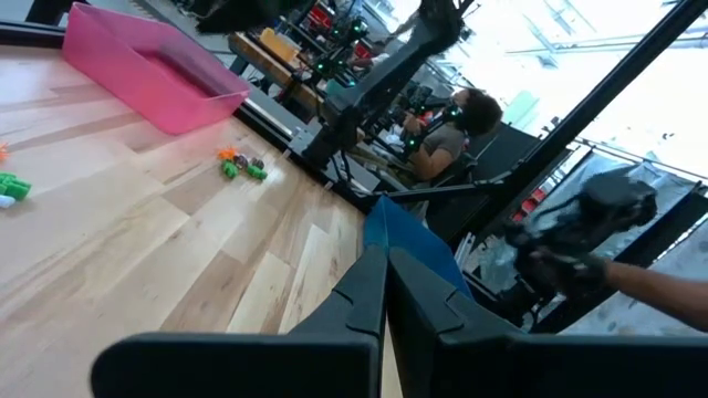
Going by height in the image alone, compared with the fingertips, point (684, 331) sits lower.
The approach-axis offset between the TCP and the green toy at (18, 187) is 151 millimetres.
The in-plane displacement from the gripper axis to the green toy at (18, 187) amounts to 258 millimetres left and 23 millimetres down.
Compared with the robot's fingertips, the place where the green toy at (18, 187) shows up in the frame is higher.
